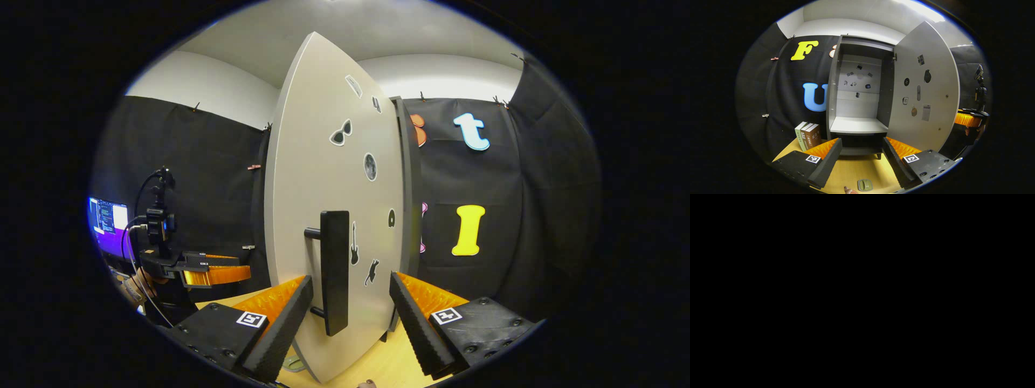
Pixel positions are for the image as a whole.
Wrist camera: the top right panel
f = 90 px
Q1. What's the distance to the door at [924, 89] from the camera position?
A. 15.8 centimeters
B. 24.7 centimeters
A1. B

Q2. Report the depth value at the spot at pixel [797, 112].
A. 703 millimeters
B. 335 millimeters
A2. A

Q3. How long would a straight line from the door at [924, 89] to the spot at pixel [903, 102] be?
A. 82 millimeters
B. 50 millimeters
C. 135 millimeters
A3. C

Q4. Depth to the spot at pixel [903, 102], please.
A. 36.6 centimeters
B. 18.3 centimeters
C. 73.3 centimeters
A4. A

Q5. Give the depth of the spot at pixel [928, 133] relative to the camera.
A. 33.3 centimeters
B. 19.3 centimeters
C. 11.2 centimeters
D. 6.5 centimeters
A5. B

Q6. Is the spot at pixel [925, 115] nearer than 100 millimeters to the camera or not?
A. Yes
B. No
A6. B

